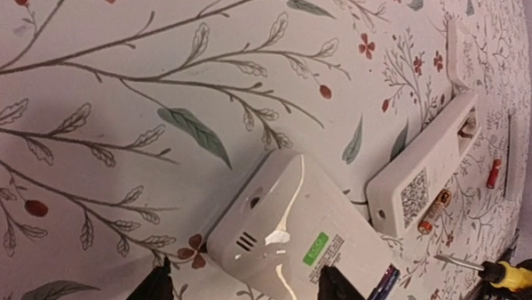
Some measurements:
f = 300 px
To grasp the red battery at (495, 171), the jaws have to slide right.
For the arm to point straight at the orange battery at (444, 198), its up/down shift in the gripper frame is 1.9 inches down.
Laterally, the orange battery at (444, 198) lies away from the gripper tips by 6.1 inches to the right.
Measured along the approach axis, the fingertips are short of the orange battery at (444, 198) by 3.7 inches.
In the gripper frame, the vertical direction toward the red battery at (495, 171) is down.
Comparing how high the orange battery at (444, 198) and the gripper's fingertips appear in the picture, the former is higher.
